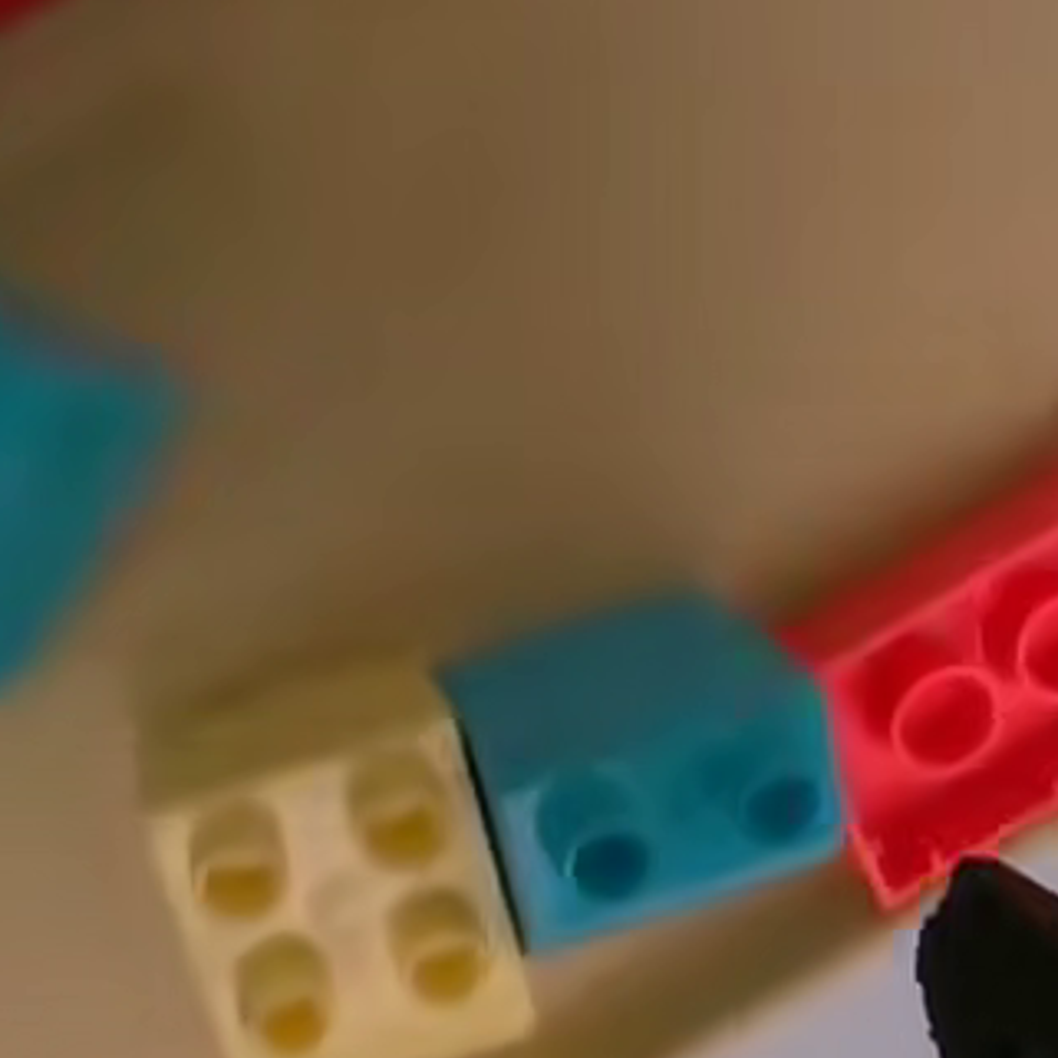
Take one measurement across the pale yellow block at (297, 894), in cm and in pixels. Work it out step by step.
Real size ~ 3.1 cm
Opposite edges: (183, 929), (486, 838)
Apparent size = sqrt((486 - 183)**2 + (929 - 838)**2) = 316 px
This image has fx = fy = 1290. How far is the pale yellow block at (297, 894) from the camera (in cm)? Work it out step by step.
Depth = focal length * real size / apparent size = 1290 * 3.1 / 316 = 12.7 cm
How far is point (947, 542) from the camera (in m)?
0.145
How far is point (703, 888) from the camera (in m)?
0.123
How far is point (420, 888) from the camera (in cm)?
12.7
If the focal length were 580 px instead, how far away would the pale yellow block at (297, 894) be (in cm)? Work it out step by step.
Depth = focal length * real size / apparent size = 580 * 3.1 / 316 = 5.7 cm
